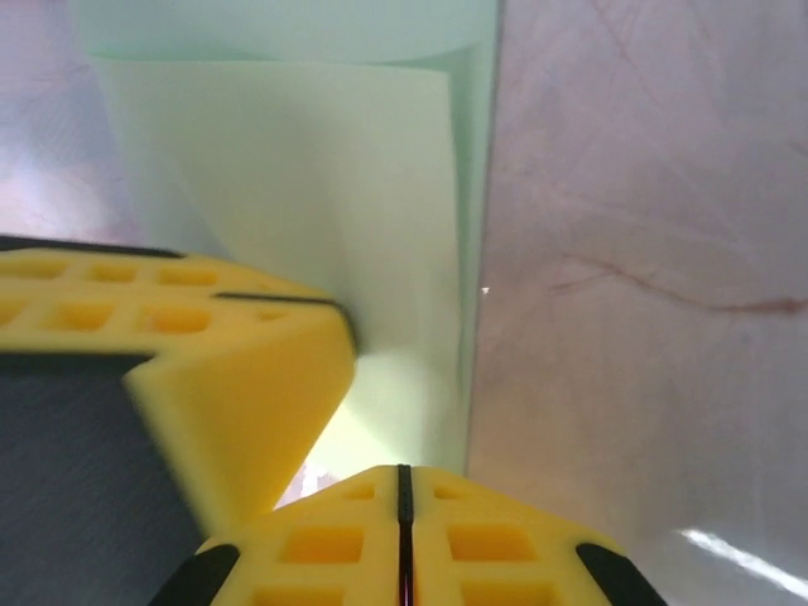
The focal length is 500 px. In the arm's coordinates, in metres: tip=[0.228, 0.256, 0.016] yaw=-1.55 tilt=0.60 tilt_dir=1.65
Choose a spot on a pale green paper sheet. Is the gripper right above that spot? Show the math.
Pale green paper sheet: at (307, 171)
Going straight down, the gripper lands at: (430, 463)
Gap right in the picture ≈ -0.025 m
Gap up in the picture ≈ 0.055 m
Picture right, in the arm's axes = (cos(yaw), sin(yaw)) = (cos(-1.55), sin(-1.55)) = (0.021, -1.000)
Picture up, in the arm's axes = (-sin(yaw), cos(yaw)) = (1.000, 0.021)
Move = gap right × picture right + gap up × picture up = -0.025 × (0.021, -1.000) + 0.055 × (1.000, 0.021) = (0.054, 0.026) m
Goal = tip + move = (0.228, 0.256) + (0.054, 0.026) = (0.282, 0.282) m
Distance to move = √(0.054² + 0.026²) = 0.060 m
Lined up (within 0.02 m)? 0.060 ≥ 0.02, so no
